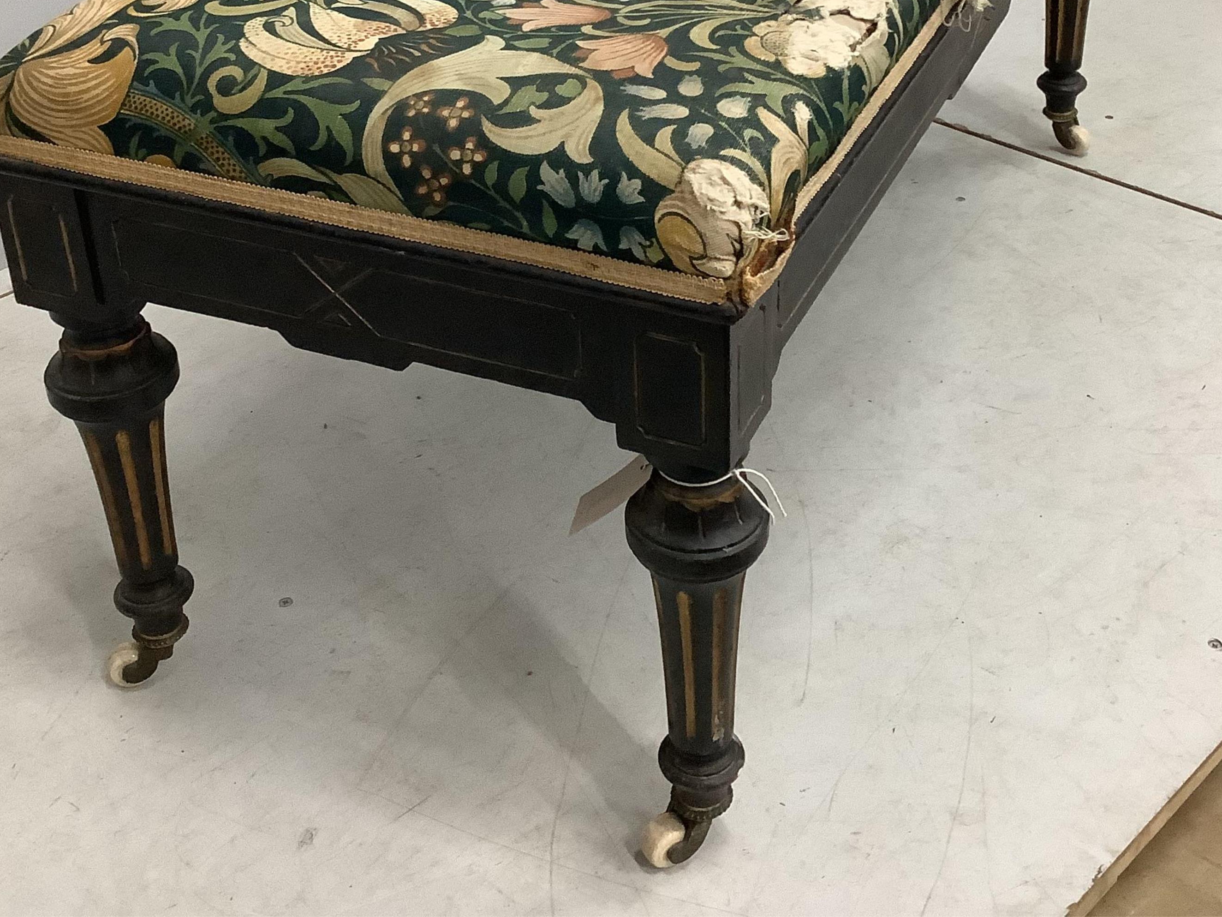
To pick up the ebonised wooden frame, how wide is it across (feet)?
Answer: 1.6 ft
Give the depth of the ebonised wooden frame relative to the camera. I need it in feet.
Answer: 6.5 ft
What's the range from the camera to the turned fluted leg at (x=697, y=639) (feet)?
Answer: 6.7 ft
How much length does the turned fluted leg at (x=697, y=639) have (feet)?
Answer: 1.0 ft
Now find how far the turned fluted leg at (x=697, y=639) is from the ebonised wooden frame at (x=509, y=339). I need it in feet.
Answer: 1.0 ft
